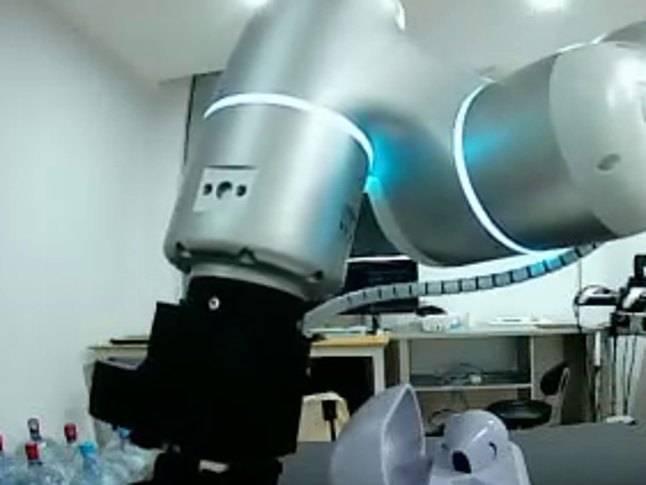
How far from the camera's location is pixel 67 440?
5.357 feet

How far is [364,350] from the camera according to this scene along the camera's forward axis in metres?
2.179

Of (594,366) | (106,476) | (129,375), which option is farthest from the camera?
(594,366)

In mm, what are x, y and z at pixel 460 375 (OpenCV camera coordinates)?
(766, 751, 2573)

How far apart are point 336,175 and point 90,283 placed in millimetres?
2749

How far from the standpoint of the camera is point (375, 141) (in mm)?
248

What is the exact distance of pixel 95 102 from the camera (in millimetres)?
2608

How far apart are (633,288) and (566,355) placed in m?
0.797

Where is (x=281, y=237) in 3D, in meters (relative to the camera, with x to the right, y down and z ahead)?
(-0.018, -0.002, 0.211)

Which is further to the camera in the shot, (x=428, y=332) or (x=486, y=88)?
(x=428, y=332)

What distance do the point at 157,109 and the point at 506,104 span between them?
354.4cm

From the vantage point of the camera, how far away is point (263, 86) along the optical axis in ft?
0.760

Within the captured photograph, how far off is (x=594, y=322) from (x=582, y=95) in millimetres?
2428

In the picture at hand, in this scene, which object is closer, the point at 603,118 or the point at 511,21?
the point at 603,118

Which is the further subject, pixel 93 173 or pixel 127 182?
pixel 127 182

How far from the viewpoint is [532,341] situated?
2.461 meters

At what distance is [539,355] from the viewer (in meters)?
2.441

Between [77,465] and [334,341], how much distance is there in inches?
52.12

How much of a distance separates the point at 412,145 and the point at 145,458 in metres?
1.815

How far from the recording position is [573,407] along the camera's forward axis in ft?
7.774

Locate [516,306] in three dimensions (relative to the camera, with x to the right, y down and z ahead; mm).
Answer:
(1161, 381, 2740)

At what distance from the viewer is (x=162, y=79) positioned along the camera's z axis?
326.1cm

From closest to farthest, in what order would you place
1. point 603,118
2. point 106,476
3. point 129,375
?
point 603,118 < point 129,375 < point 106,476
